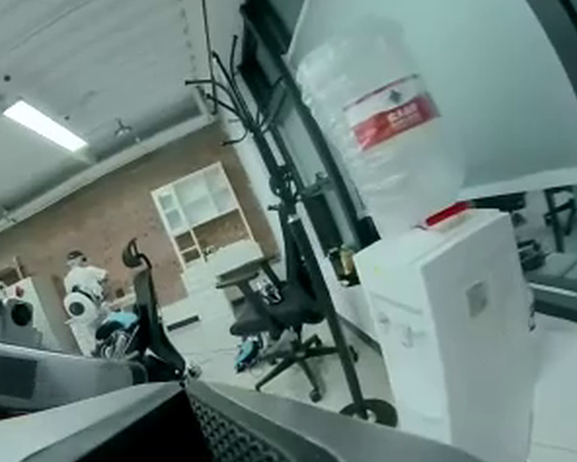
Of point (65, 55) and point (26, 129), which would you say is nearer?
point (65, 55)

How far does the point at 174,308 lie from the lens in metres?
3.69

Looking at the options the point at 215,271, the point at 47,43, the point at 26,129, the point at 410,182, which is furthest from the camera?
the point at 215,271

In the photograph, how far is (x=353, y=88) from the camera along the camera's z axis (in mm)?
624

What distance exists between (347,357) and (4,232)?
487.0cm

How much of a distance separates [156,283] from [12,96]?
2.85 m

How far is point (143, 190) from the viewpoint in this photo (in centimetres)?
363.3

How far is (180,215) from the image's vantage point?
3672 mm

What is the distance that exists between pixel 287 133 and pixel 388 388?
7.572ft

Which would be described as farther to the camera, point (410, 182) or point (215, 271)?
point (215, 271)

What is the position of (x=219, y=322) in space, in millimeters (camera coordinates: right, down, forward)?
(-784, 1099, 3363)

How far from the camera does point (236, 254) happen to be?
11.794ft

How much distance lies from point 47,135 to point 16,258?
8.363ft

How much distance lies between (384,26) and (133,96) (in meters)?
3.07

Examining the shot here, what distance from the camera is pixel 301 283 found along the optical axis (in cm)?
159.5

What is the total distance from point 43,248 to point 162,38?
333.3 centimetres

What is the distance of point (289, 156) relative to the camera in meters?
3.05

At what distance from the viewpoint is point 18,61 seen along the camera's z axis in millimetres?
1409

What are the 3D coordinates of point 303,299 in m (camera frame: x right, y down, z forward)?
(0.084, 0.357, 1.579)

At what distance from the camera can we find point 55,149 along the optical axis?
266.2 cm

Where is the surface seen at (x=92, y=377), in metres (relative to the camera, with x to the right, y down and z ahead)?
(-0.082, 0.066, 0.101)

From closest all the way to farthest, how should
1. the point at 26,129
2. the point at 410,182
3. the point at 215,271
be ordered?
the point at 410,182
the point at 26,129
the point at 215,271

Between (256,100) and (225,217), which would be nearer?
(256,100)
